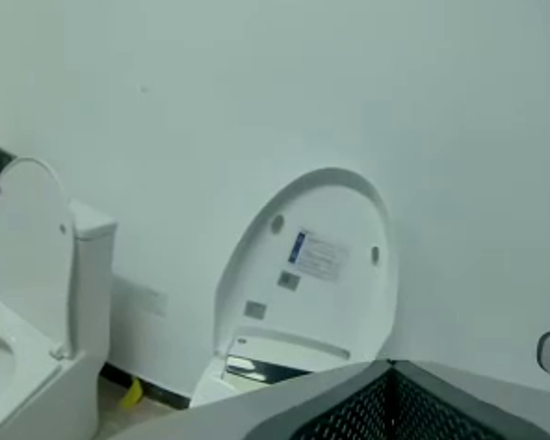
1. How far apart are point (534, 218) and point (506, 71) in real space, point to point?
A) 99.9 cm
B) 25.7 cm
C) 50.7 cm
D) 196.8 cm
C
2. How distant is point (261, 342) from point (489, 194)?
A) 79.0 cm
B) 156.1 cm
A
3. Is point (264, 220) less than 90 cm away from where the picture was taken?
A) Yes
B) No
A
